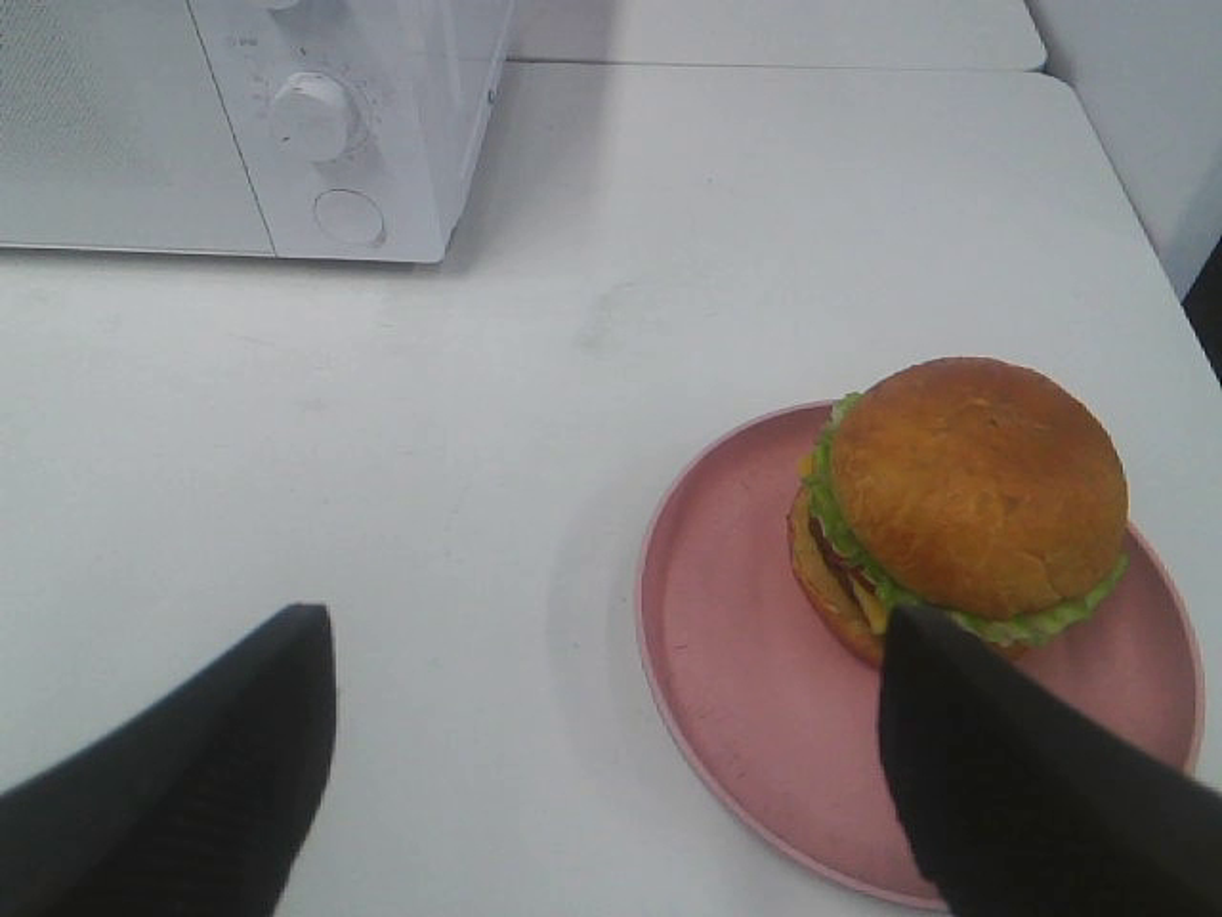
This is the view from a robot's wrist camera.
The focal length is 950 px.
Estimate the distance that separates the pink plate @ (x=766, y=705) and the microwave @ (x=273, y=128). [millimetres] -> about 334 millimetres
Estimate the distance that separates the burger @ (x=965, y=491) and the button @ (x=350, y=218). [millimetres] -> about 340 millimetres
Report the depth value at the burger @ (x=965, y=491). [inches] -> about 12.1 inches
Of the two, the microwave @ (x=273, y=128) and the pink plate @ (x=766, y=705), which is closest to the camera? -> the pink plate
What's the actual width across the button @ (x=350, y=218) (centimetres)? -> about 3.4 centimetres
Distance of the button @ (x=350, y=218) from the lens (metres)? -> about 0.499 metres
